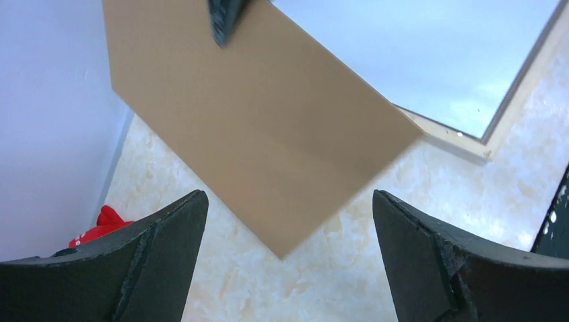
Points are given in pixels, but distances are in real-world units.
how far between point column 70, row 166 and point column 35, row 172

55 millimeters

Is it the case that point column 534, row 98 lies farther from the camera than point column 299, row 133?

yes

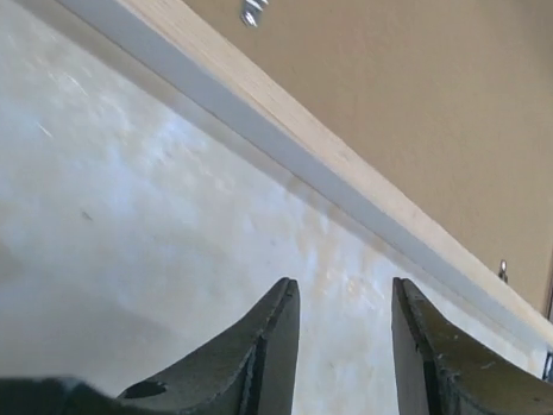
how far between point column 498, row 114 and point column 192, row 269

234 millimeters

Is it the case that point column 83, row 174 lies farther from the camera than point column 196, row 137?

no

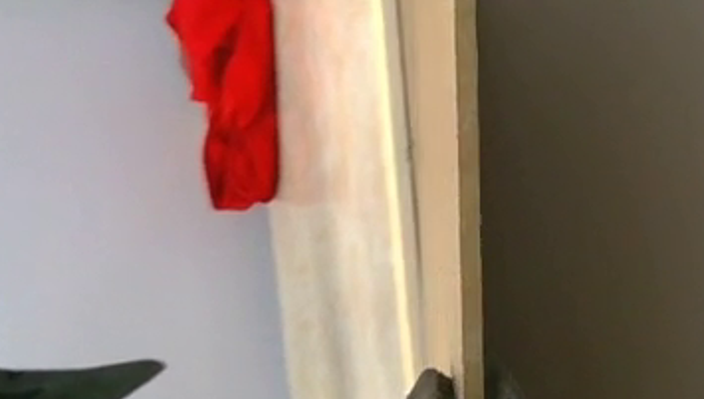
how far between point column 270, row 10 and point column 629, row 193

600 millimeters

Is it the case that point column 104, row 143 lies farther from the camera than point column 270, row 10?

yes

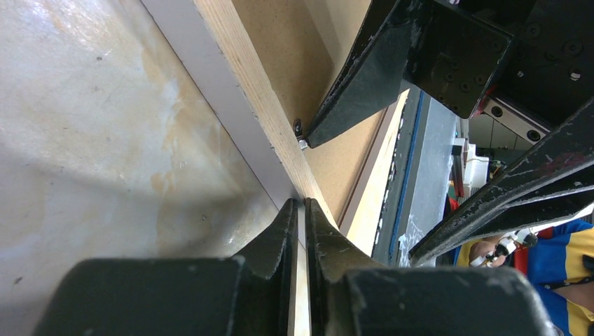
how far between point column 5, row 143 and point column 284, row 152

87 millimeters

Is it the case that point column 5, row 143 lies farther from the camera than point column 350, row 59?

no

